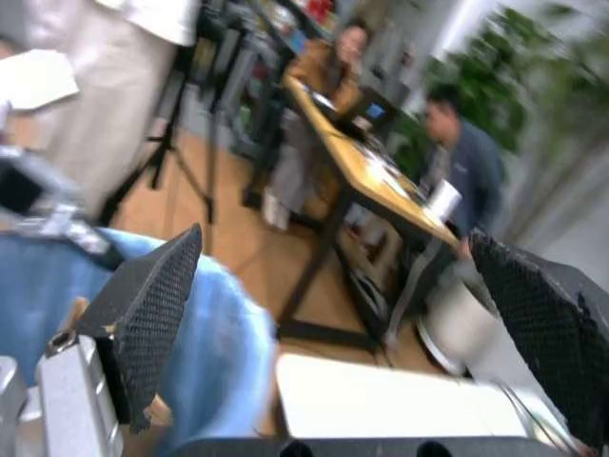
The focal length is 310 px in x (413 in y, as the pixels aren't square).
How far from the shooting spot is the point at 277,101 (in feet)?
6.579

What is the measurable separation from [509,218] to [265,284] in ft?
5.815

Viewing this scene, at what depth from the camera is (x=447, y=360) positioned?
2.289 m

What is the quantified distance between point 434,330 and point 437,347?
0.099 m

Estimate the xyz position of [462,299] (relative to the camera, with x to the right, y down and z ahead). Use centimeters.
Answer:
(112.3, 37.3, 215.1)

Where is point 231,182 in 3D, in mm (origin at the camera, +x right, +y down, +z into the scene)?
(-531, -260, 2315)

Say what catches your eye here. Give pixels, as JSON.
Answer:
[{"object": "blue bag", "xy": [225, 357]}]

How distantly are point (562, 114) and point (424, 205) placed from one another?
1274 millimetres

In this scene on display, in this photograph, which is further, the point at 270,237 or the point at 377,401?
the point at 270,237

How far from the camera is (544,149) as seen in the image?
2141mm

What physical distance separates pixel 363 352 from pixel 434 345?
2.352ft

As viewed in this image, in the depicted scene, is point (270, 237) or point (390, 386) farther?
point (270, 237)

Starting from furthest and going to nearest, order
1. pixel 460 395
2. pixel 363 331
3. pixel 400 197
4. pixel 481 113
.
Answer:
pixel 481 113 > pixel 363 331 > pixel 400 197 > pixel 460 395

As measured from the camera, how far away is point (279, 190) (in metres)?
2.123

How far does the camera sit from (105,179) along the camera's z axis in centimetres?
70.0

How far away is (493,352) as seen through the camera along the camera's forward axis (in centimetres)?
230.6

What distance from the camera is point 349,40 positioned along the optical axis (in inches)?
75.42

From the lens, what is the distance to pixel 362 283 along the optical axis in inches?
80.07
